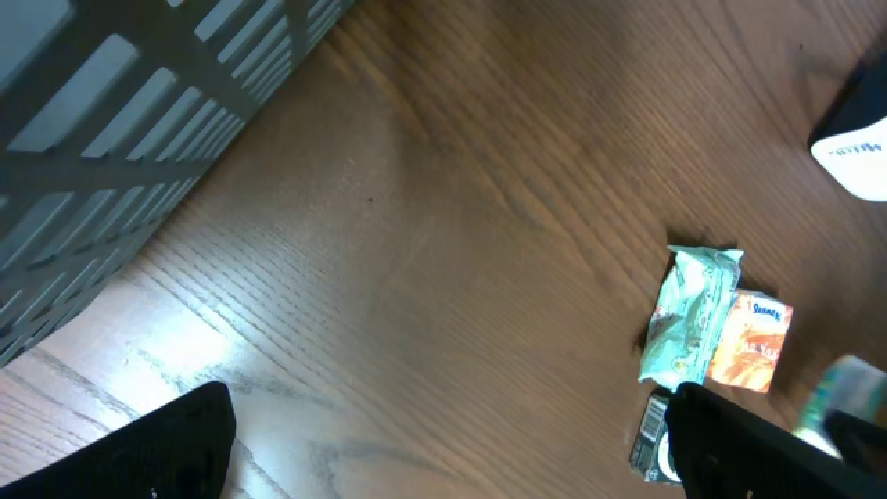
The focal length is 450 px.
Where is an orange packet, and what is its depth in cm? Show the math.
Position in the image: (750, 344)
Endpoints: (735, 387), (766, 295)
Size in the image = √((766 − 735)² + (387 − 295)²) = 97 px
True size ≈ 7.6 cm
Distance from the camera = focal length × true size ÷ size in the image = 450 × 7.6 ÷ 97 = 35.3 cm
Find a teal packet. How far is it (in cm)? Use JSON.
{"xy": [689, 318], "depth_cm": 33.2}
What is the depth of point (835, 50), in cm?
36.9
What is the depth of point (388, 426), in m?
0.319
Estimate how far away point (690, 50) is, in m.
0.338
